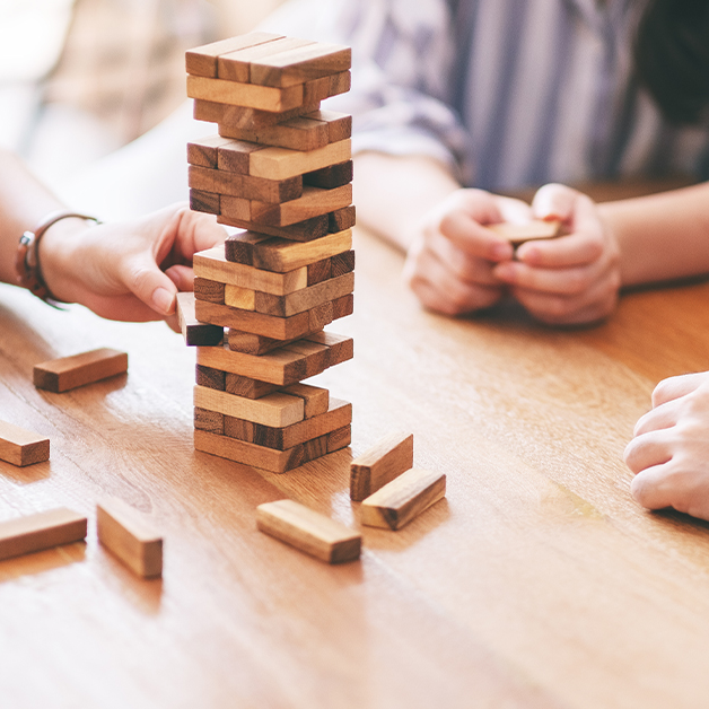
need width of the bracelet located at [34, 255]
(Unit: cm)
5.9 centimeters
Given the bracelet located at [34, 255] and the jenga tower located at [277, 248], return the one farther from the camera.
the bracelet
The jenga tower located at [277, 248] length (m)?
0.245 meters
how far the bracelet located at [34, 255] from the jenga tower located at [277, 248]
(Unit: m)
0.302 meters
